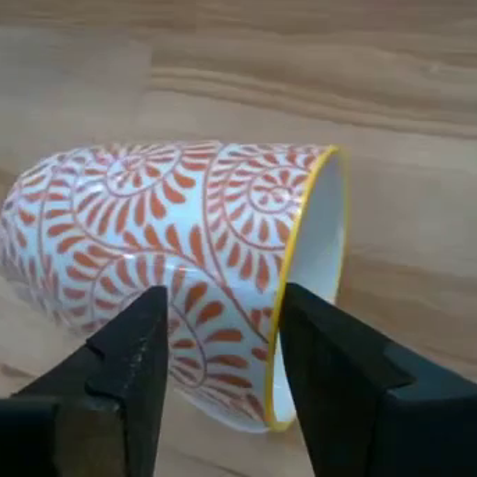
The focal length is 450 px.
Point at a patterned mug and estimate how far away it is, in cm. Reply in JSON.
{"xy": [206, 219], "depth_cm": 11.1}
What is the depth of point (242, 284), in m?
0.10
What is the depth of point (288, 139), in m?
0.19
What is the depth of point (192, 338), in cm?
11.0
